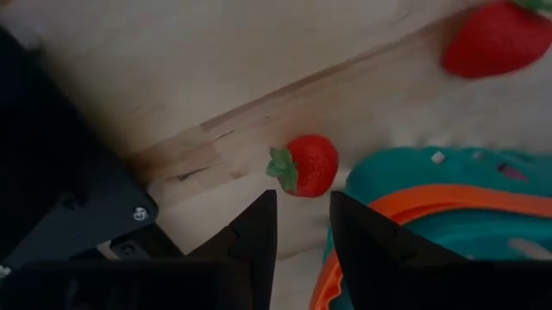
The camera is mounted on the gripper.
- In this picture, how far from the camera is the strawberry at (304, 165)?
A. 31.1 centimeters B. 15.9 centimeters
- B.
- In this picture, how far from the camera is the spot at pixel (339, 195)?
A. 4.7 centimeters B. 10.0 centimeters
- B.
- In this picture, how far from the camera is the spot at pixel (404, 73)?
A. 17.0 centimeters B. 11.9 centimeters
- A.
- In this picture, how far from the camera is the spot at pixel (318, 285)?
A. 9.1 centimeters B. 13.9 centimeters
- B.
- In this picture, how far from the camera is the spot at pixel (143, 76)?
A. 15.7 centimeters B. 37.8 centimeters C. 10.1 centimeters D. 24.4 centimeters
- A.
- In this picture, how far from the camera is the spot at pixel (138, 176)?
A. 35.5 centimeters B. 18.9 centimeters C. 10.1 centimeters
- B.
